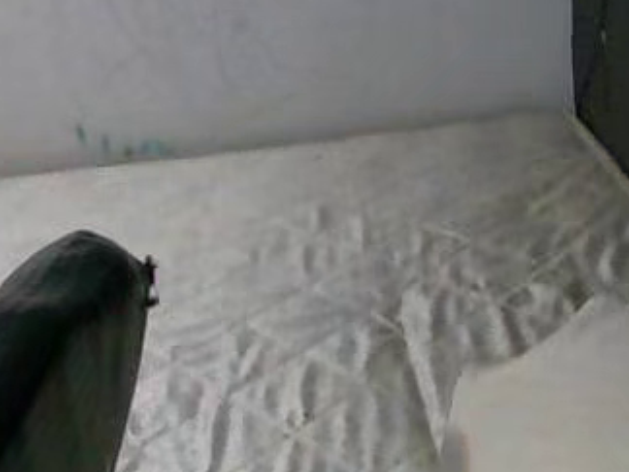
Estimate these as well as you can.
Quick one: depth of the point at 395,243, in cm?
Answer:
98.5 centimeters
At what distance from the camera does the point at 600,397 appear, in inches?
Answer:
18.6 inches
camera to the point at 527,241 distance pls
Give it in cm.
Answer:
93.8 centimeters
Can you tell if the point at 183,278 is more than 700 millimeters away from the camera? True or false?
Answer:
true
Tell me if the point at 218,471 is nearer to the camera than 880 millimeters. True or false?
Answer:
true
